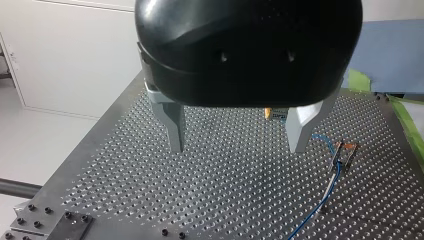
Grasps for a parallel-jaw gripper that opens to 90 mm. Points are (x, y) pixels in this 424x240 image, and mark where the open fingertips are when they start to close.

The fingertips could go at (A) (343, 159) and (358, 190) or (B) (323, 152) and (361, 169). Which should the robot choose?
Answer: B

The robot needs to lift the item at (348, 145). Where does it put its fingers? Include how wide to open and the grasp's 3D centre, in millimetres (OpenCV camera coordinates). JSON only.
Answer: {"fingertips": [[322, 148], [364, 167]], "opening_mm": 74, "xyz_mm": [220, 49, 526]}

